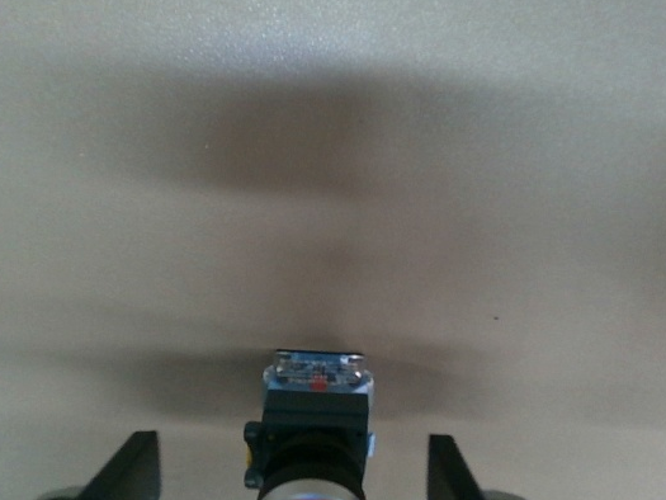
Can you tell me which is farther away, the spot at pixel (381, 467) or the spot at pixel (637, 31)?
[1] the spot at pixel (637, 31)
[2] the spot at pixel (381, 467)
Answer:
2
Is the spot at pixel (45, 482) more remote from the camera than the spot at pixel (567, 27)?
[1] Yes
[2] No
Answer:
1
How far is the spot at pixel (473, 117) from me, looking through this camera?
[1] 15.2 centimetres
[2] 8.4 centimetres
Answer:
1
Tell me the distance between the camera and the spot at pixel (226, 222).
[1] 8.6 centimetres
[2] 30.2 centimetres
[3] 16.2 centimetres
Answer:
3
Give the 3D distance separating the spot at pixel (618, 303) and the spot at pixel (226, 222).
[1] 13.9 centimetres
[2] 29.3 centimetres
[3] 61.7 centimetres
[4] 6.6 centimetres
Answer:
1
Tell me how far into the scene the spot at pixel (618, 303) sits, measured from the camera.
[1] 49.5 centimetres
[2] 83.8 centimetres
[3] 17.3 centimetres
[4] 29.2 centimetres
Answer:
3
